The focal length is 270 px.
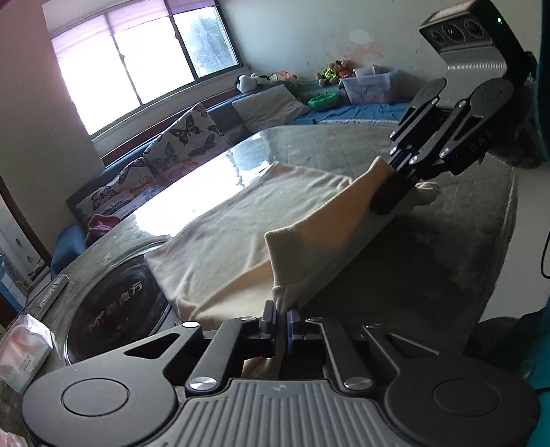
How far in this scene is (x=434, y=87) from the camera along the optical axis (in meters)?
0.195

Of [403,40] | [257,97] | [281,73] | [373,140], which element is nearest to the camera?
[373,140]

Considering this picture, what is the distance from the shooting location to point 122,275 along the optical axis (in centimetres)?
37.6

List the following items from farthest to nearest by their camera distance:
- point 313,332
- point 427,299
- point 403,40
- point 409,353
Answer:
point 403,40
point 427,299
point 313,332
point 409,353

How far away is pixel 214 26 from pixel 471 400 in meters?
3.624

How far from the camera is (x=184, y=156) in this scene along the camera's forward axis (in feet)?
5.951

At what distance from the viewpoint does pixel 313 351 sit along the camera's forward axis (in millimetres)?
98

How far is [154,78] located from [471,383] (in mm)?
3126

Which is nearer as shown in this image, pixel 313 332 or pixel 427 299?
pixel 313 332

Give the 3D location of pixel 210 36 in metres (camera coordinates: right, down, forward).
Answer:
(-0.780, -2.285, 2.582)

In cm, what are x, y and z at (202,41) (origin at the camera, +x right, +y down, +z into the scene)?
(-86.4, -218.3, 253.9)

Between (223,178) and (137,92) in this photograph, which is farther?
(137,92)

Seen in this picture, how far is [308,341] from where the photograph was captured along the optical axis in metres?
0.100

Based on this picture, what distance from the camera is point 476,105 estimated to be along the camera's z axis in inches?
5.25

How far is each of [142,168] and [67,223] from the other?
28.60 inches

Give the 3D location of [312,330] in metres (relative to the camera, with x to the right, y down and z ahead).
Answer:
(0.016, 0.046, 0.108)

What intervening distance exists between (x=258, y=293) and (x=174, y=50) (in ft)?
10.394

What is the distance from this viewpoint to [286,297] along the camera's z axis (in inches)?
6.08

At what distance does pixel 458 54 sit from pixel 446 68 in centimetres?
197.3

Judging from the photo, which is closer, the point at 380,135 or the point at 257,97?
the point at 380,135

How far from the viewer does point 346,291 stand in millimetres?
210

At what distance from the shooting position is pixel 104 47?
73.25 inches

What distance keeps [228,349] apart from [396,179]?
0.543ft
